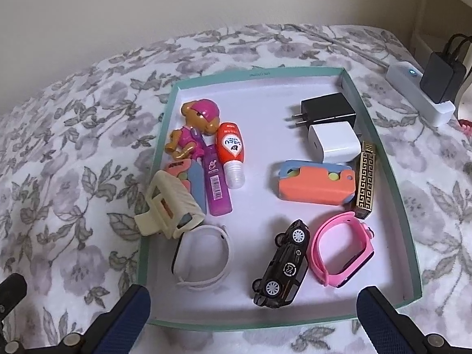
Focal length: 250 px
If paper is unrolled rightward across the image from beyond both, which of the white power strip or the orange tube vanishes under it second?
the white power strip
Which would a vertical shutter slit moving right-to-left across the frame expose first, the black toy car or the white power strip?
the white power strip
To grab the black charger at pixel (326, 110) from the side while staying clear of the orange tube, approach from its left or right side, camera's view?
right
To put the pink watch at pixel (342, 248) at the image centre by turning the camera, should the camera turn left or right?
right
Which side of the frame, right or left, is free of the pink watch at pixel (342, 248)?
left
